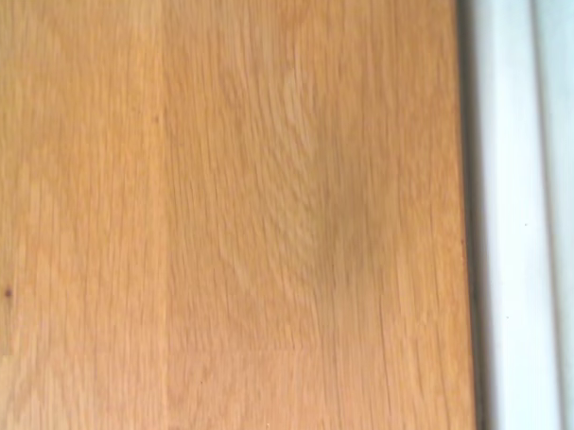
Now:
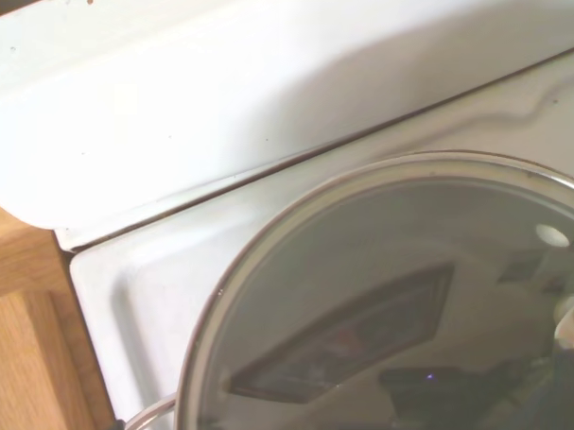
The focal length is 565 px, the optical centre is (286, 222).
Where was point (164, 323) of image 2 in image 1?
out of view
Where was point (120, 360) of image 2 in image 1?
out of view
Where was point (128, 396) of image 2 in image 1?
out of view
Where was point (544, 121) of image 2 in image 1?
out of view
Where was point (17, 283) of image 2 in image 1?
out of view
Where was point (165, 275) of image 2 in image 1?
out of view
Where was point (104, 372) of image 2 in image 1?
out of view
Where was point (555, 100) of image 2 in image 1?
out of view
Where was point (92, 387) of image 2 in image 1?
out of view
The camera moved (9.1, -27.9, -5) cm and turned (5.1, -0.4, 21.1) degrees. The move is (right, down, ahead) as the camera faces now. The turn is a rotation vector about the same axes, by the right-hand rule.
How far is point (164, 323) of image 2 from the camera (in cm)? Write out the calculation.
Match in image 1: out of view, so can't triangulate
Estimated depth ≈ 28.5 cm
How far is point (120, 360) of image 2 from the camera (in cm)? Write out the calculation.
Match in image 1: out of view, so can't triangulate
Estimated depth ≈ 28.0 cm
